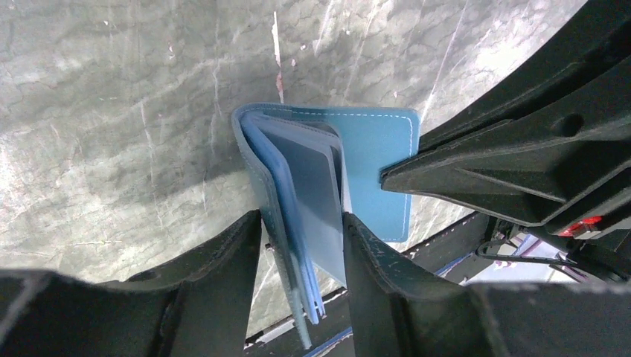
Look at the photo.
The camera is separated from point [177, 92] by 141mm.
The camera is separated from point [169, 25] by 128mm.
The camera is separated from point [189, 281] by 70mm.
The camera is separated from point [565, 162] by 137mm.
